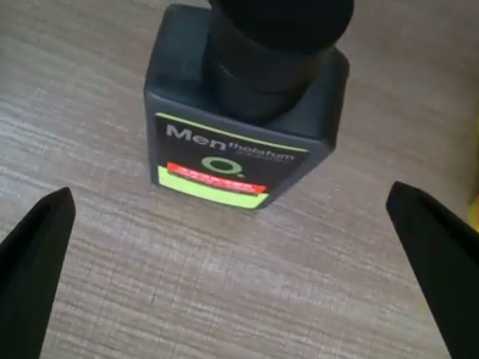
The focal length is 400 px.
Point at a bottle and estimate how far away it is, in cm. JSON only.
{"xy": [249, 66], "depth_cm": 9.0}
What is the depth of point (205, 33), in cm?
11.4
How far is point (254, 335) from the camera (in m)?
0.200
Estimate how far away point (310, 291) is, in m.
0.207
